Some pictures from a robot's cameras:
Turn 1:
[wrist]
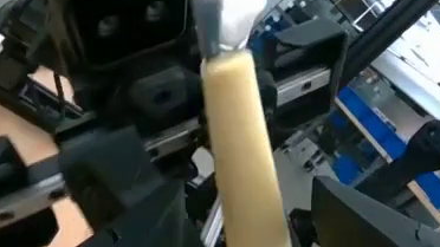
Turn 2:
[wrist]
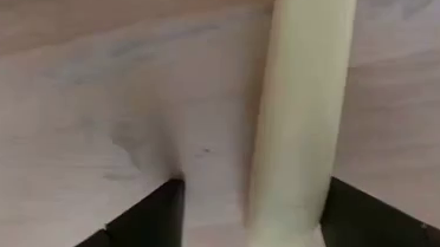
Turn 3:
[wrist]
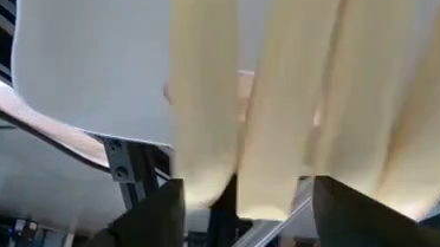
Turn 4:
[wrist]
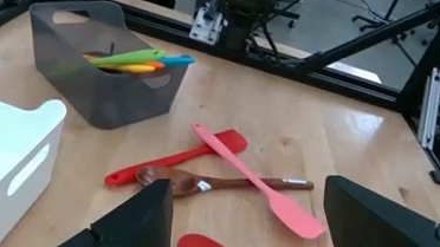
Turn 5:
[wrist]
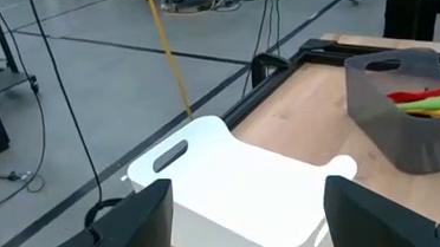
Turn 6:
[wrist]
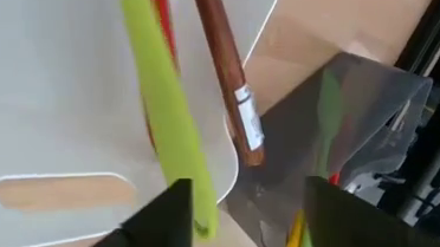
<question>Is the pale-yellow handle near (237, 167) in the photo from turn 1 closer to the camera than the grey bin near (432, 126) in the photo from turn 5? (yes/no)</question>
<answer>Yes</answer>
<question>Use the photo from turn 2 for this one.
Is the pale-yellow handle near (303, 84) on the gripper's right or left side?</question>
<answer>Right</answer>
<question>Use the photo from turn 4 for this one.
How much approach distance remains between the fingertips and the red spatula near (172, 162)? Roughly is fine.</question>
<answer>Approximately 12 inches</answer>
